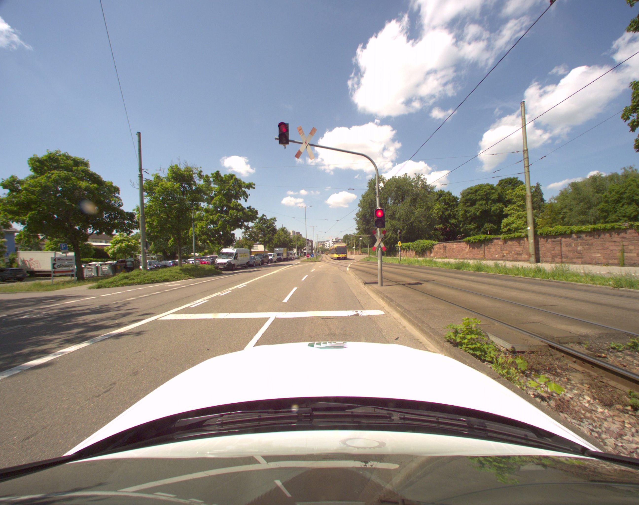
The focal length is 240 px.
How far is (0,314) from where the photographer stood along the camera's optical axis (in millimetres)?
7569

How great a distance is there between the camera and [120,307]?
7.57m

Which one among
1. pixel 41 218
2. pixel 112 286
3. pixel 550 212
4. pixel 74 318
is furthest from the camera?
pixel 550 212

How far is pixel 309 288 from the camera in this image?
10344mm

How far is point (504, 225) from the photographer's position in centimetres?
6700

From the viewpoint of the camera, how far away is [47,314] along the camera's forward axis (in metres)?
7.10

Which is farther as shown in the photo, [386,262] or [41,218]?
[386,262]

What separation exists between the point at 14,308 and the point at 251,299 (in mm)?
8958

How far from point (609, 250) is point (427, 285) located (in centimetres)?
1093

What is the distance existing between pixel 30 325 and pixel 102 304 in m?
2.42

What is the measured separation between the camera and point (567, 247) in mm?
14190

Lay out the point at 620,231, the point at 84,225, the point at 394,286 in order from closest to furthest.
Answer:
the point at 394,286, the point at 620,231, the point at 84,225

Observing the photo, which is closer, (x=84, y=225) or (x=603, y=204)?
(x=84, y=225)

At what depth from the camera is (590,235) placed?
510 inches

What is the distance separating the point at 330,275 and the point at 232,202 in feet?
60.6

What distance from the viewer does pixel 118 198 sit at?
69.4ft

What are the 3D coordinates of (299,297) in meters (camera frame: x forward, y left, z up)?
(8.12, 0.82, -1.56)

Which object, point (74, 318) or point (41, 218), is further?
point (41, 218)

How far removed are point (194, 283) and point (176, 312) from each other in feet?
28.6

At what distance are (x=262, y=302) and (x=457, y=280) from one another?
323 inches

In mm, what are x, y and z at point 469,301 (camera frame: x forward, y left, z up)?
(6156, -3748, -1276)

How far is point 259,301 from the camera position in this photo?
24.9 ft

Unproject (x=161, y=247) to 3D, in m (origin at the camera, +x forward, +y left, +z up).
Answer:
(52.74, 35.82, 0.87)
